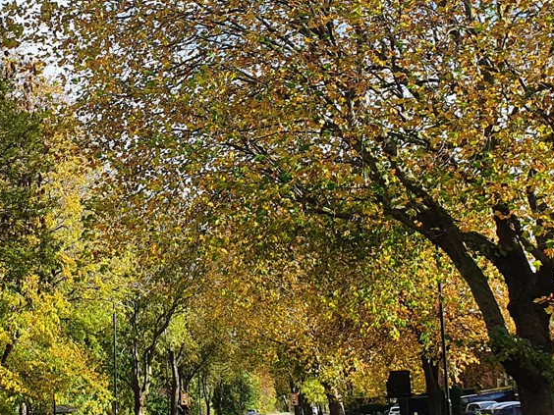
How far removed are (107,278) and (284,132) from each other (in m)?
19.9

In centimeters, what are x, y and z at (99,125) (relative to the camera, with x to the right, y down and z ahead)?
(-287, -135, 1500)

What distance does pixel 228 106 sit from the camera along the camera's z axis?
14.0 metres

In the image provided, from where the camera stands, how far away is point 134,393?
54.4 metres

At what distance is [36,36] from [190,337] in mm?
54361

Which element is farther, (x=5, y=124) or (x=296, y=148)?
(x=5, y=124)

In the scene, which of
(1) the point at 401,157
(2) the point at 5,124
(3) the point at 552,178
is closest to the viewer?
(3) the point at 552,178

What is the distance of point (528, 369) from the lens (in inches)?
657

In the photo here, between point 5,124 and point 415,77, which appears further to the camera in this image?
point 5,124

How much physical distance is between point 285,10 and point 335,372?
30.5 meters

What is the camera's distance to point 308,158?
46.2ft

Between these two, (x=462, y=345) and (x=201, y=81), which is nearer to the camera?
(x=201, y=81)

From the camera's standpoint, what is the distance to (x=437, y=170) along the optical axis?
14.2m

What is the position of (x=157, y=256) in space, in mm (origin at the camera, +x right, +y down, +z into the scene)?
(-2086, 860, 16293)

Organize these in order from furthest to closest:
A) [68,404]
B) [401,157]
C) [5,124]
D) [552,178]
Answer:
[68,404] → [5,124] → [401,157] → [552,178]

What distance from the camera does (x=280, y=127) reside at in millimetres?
14130

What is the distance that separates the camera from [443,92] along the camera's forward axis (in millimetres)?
13846

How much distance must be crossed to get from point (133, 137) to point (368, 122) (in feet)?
12.1

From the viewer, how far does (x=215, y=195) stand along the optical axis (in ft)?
49.7

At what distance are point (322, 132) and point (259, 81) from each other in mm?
1242

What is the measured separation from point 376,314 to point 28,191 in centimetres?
859

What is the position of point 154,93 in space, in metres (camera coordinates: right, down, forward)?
(-1.85, -1.73, 14.15)

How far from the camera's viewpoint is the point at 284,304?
28401 millimetres
